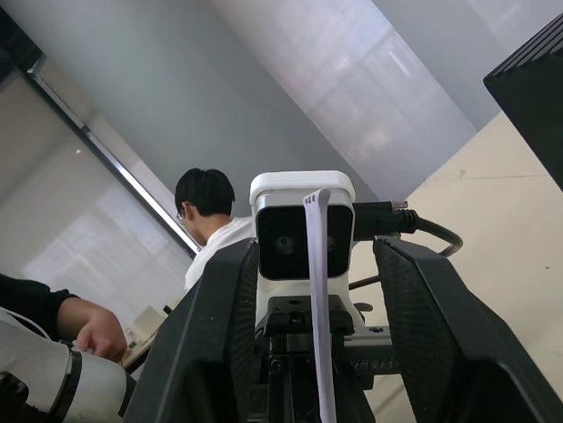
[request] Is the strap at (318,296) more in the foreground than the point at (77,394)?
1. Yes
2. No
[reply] 1
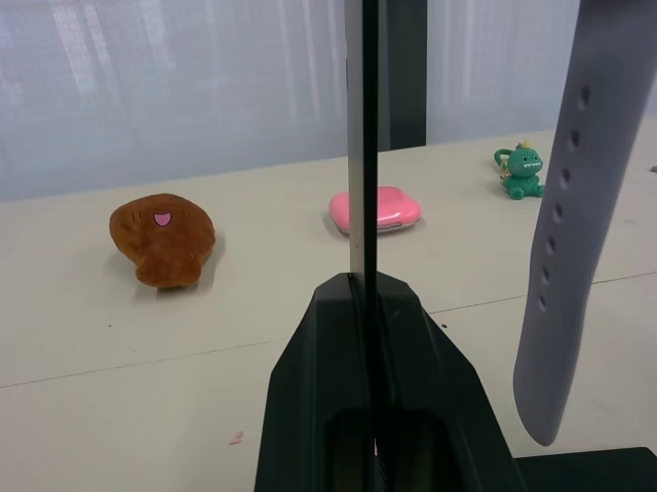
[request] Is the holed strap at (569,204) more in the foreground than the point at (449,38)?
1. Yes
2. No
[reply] 1
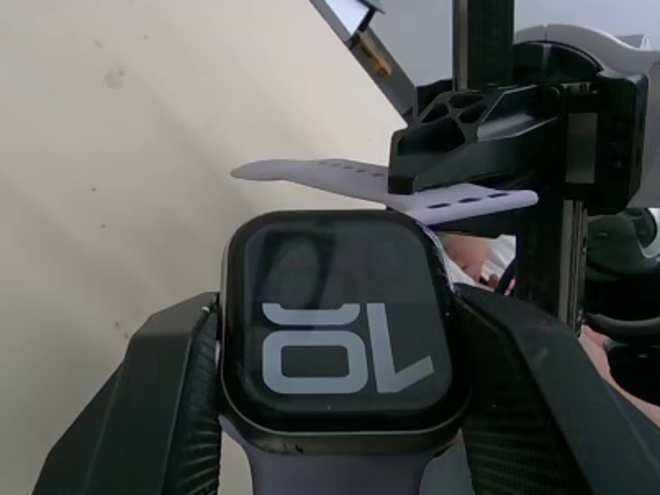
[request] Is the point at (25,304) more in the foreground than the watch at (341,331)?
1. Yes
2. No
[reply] 2
